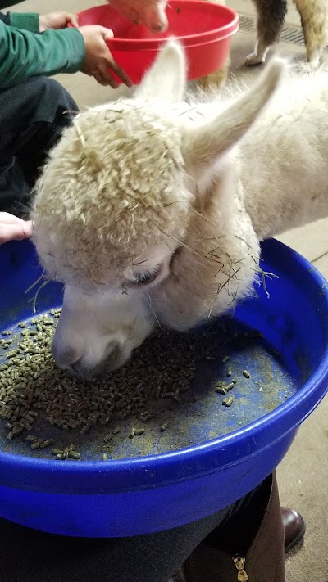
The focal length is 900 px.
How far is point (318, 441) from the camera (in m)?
2.031
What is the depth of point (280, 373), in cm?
174.2
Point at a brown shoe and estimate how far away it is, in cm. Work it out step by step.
Position in the image: (292, 527)
Endpoints: (291, 509), (292, 548)
Size in pixels = √((292 − 291)² + (548 − 509)²) = 39 px
Physical size ≈ 8.0 cm
Distance = focal length × physical size / size in pixels = 900 × 8.0 / 39 = 184.6 cm
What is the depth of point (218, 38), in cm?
241.3
